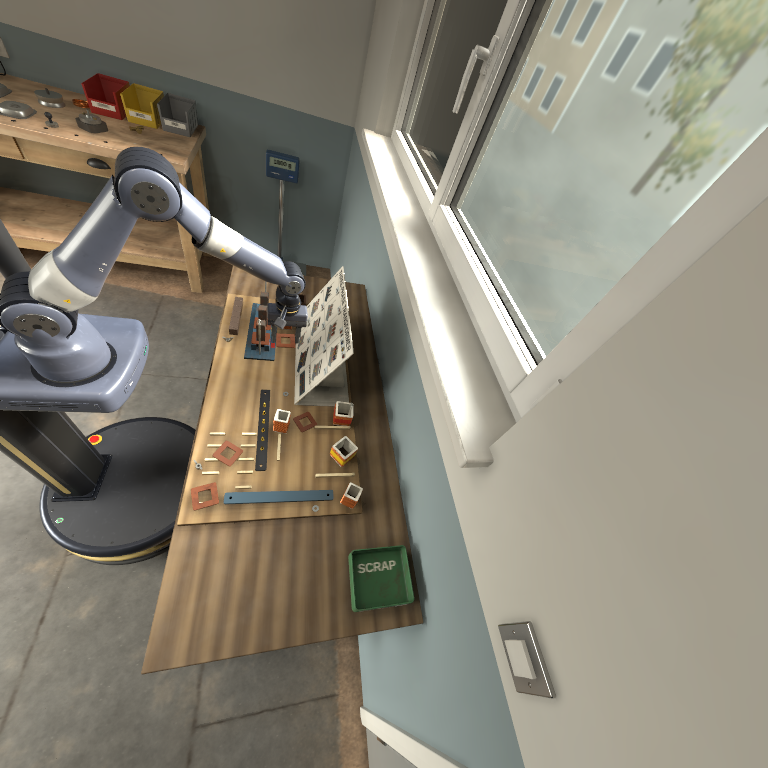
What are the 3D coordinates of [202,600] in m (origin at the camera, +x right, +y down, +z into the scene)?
(-0.402, 0.480, 0.725)

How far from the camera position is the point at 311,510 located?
34.99 inches

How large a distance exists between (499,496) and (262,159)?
2.669 meters

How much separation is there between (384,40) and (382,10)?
237mm

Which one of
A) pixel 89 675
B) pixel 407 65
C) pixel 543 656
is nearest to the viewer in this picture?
pixel 543 656

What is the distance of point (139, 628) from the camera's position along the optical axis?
1.255 metres

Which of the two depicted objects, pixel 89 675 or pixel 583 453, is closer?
pixel 583 453

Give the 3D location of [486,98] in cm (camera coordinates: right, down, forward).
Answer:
(26.3, -73.1, 83.8)

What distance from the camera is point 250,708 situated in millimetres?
1207

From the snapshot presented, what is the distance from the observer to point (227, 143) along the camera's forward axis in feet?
7.165

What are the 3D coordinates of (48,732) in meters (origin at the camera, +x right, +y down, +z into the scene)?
(-1.081, 1.123, 1.054)

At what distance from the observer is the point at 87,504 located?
1236mm

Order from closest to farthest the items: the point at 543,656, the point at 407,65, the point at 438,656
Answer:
the point at 543,656 < the point at 438,656 < the point at 407,65

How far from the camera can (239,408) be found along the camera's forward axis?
1.014 m

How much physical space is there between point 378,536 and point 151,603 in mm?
1095

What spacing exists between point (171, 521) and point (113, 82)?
96.40 inches

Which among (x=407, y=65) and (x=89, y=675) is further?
(x=407, y=65)

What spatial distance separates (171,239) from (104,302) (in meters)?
0.610

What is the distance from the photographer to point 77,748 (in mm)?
1051

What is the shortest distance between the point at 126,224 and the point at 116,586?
1445mm

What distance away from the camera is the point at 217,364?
1089 millimetres

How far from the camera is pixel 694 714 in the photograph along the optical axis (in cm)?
30.4

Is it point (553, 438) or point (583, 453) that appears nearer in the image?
point (583, 453)
